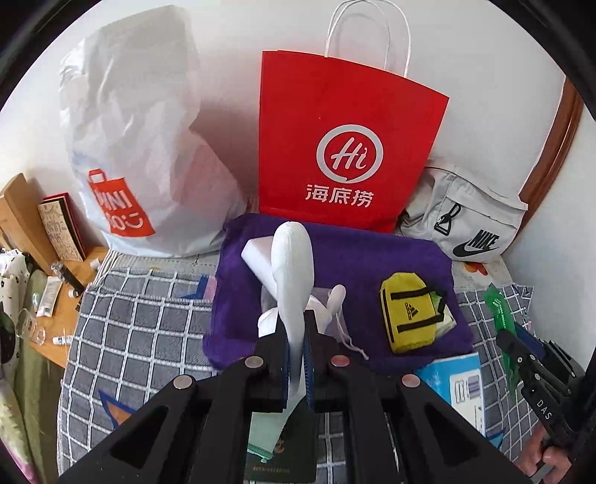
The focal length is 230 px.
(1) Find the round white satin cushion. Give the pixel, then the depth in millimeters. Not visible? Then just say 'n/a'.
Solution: n/a
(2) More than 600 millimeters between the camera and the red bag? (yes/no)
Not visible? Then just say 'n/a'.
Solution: No
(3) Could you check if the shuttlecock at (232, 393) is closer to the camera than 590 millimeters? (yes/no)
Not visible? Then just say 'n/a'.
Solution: n/a
